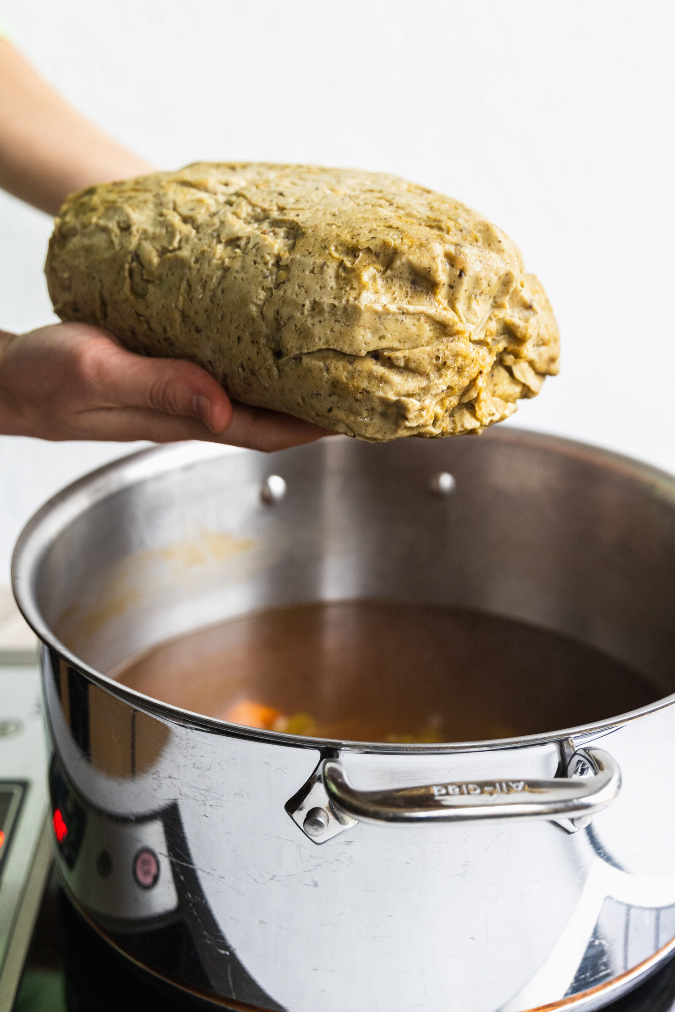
To grasp the seitan loaf, what opening width is needed in inches? Tell me briefly. Answer: 4.5 inches, roughly.
Work out how long the pot handle at (485, 795) is. Use inches. Tell me briefly. Answer: I'd guess 4.3 inches.
nearer the camera? the seitan loaf or the pot handle at (485, 795)
Tell me briefly. Answer: I'd say the pot handle.
